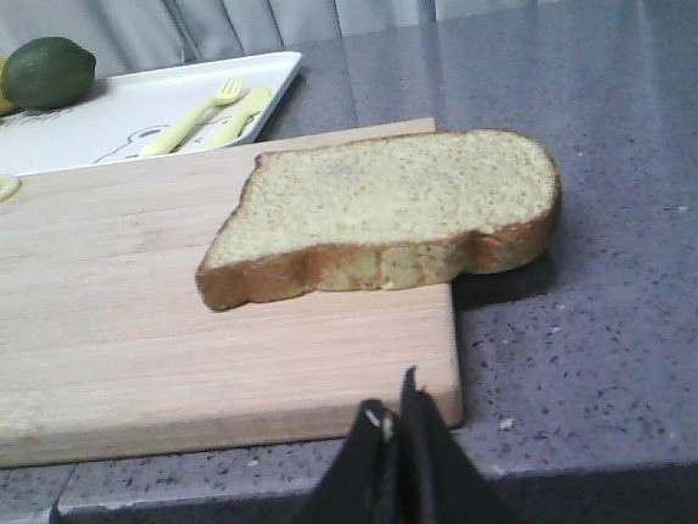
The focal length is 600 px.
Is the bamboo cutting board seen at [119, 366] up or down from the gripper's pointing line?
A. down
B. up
A
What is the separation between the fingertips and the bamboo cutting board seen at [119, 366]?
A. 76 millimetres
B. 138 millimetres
B
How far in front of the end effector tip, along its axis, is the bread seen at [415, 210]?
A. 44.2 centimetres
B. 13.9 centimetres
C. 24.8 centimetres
B
